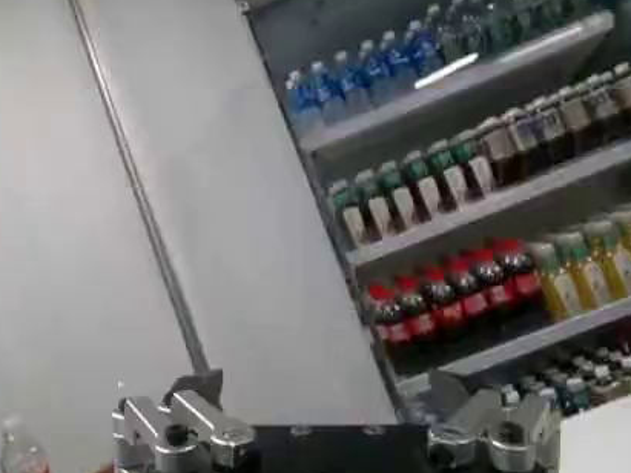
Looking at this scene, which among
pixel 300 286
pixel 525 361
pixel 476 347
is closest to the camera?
pixel 476 347

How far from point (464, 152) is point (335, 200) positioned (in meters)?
0.369

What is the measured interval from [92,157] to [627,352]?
194.6 cm

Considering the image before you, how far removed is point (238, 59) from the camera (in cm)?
200.1

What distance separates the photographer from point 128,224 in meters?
1.972

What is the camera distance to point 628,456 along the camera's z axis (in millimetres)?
446

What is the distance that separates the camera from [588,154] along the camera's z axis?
4.535ft

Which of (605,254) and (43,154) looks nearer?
(605,254)

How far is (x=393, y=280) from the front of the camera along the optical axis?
149.6 centimetres

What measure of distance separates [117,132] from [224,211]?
0.542m

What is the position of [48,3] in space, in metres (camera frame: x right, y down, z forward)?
(-1.116, -0.969, 2.095)

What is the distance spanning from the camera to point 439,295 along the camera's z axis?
131.8cm

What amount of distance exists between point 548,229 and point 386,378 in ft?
2.683

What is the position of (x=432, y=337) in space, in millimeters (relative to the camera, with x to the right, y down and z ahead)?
(299, 260, 1310)

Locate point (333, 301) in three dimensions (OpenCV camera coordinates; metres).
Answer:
(0.065, 0.241, 1.863)

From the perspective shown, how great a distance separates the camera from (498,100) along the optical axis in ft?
5.358

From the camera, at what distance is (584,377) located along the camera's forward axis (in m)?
1.342

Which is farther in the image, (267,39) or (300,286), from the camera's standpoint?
(300,286)

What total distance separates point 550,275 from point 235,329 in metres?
1.108

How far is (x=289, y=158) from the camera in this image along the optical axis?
193.7 cm

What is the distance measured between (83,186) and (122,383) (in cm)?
79.4

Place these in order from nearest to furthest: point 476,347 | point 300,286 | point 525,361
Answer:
point 476,347
point 525,361
point 300,286

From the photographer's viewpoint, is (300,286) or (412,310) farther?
(300,286)
